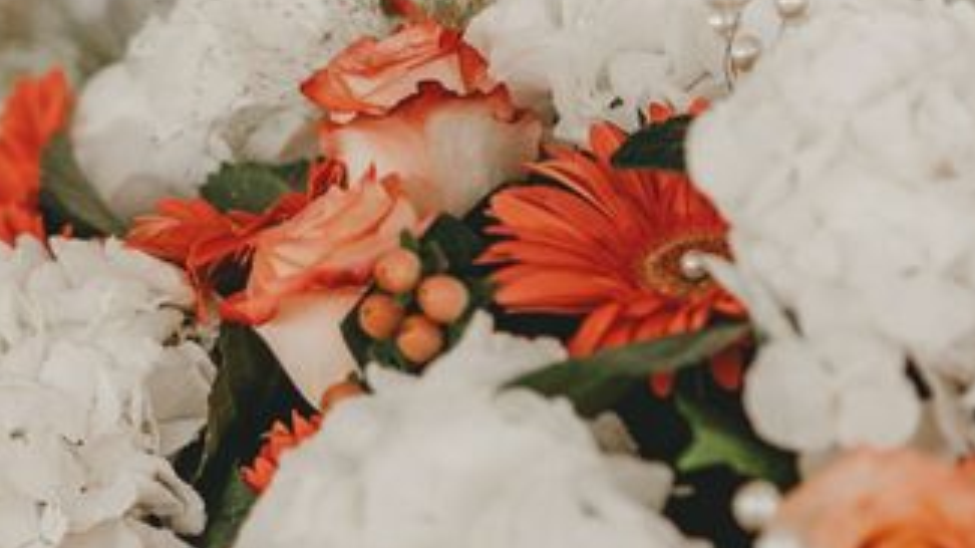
Prompt: Find the depth of the orange gerbera daisy seen at 609,248. I need it in centimeters. Number only.
Response: 89.0

Prompt: Find the depth of the point at 804,124. I need it in centimeters. Number only.
Response: 82.7

Prompt: what is distance between the orange gerbera daisy seen at 609,248 and the point at 377,534
I need it in centimeters. Number only.
Response: 13.1

Prompt: If I'm looking through this camera, how far away is the point at 377,534 (centimeters)? Number only.
Response: 80.0

Prompt: What's the as-the-crow-flies distance from the point at 865,221 to the point at 804,124 (centimeters)? Number only.
Response: 3.4

Prompt: Looking at this photo, what's the depth of the point at 723,507 (centimeters)? Number only.
Response: 86.3

Prompt: How far does the point at 865,221 lie from the point of view of this shot (centimeters)? Number only.
Response: 80.6

